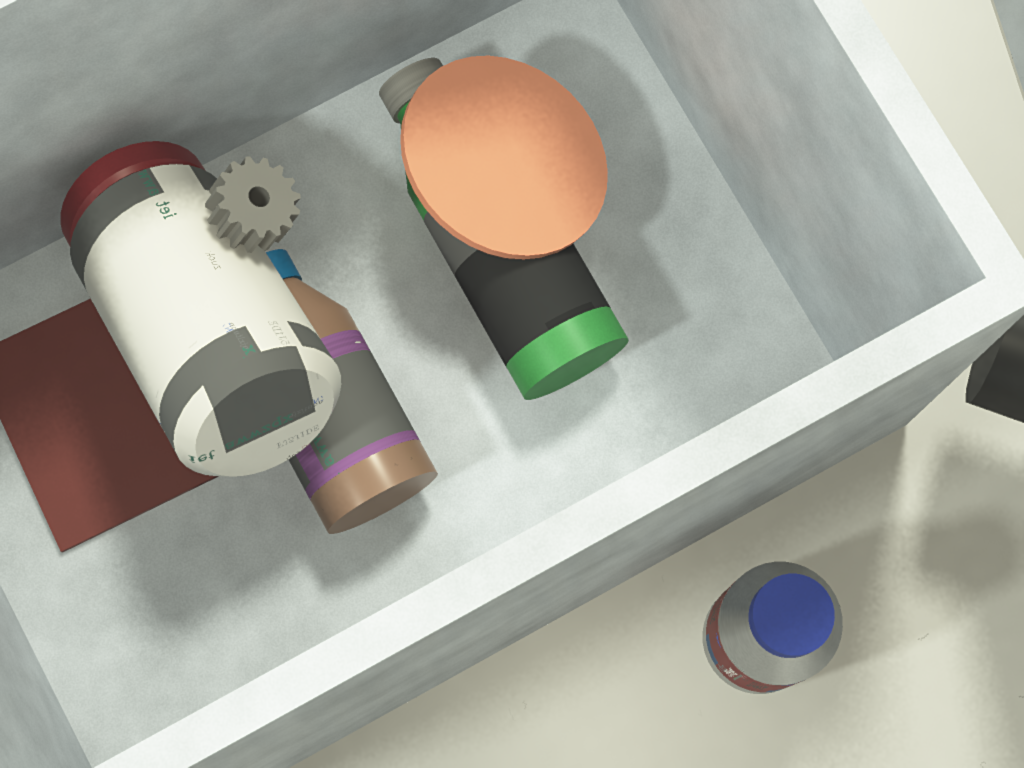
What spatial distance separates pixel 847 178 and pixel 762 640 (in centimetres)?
17.0

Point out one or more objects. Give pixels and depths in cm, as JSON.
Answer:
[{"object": "bottle", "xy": [772, 628], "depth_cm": 72.2}, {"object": "jar", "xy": [197, 314], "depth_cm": 72.7}]

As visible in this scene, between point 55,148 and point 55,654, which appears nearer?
point 55,148

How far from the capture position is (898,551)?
0.83 meters

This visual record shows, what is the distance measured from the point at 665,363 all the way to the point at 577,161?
0.10 metres

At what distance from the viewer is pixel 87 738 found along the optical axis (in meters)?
0.81

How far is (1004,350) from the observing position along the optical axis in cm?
72.9

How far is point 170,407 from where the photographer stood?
28.48 inches

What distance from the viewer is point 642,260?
33.62 inches

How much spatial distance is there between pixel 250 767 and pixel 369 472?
0.428 feet

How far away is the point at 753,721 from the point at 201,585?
0.773 ft

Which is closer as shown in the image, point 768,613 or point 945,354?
point 945,354

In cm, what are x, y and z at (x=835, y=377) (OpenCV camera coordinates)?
(10.2, -0.2, 62.1)

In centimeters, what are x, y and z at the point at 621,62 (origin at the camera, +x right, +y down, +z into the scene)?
(4.8, -14.2, 87.3)

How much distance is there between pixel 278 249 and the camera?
0.82 m

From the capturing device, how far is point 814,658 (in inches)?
29.14

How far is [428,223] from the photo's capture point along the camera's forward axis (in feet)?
2.71

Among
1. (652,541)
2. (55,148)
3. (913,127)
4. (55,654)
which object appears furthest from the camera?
(55,654)
